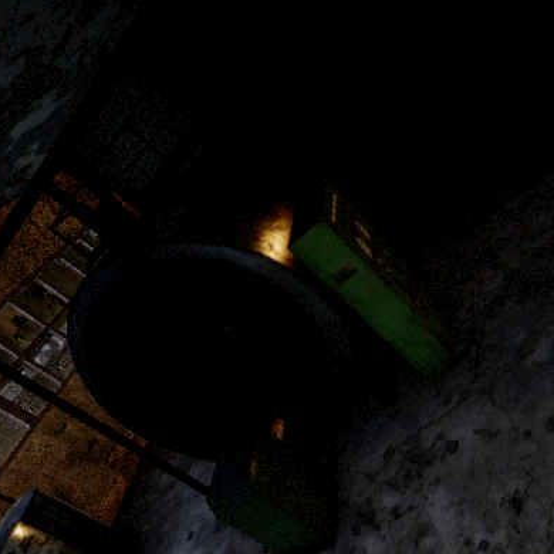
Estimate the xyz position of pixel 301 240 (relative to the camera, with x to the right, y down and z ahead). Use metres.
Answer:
(0.27, -0.35, 4.71)

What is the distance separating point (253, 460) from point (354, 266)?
7.66 ft

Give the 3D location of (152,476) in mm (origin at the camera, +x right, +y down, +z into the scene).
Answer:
(-2891, 4687, 10293)

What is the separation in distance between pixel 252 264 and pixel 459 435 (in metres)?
2.82

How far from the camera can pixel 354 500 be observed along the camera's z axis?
493 centimetres

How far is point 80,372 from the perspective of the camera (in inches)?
236

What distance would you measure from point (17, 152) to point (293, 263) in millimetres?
9983

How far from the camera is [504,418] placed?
4.19 meters

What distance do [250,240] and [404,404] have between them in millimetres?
2752

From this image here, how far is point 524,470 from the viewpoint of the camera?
3.66m

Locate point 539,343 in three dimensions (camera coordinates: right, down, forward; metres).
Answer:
(2.75, 0.69, 4.54)

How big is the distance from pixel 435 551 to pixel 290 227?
3815 millimetres

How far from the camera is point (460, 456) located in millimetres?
4261

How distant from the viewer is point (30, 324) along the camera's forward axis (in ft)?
107

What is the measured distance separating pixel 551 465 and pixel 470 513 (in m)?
0.82

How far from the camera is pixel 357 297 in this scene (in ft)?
16.2

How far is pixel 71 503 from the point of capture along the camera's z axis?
9.94 m

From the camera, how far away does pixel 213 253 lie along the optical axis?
4887 mm
